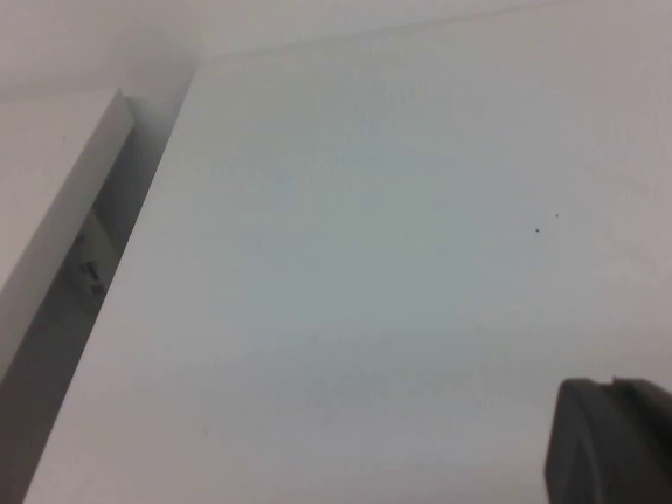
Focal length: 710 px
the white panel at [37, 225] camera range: 46.6 centimeters
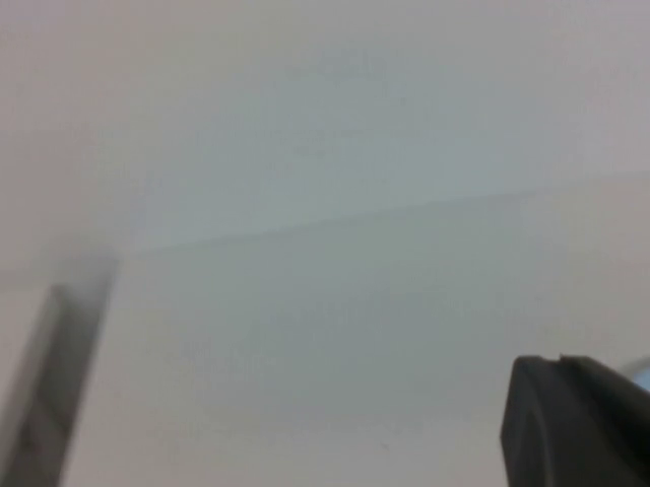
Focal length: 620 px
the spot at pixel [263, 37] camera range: 51.7 centimeters
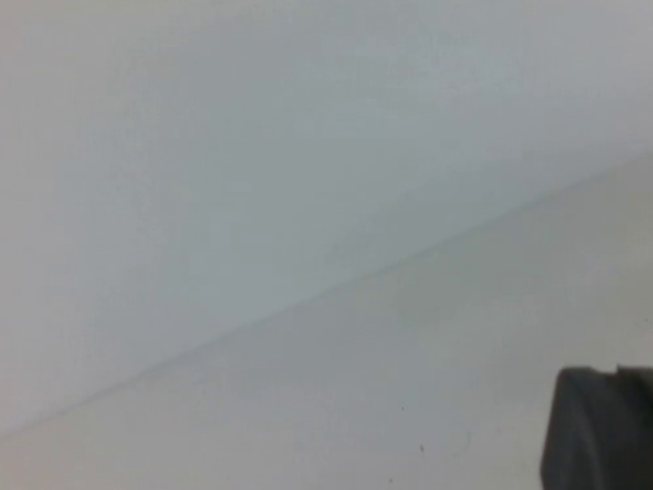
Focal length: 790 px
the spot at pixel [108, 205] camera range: 54.4 centimeters
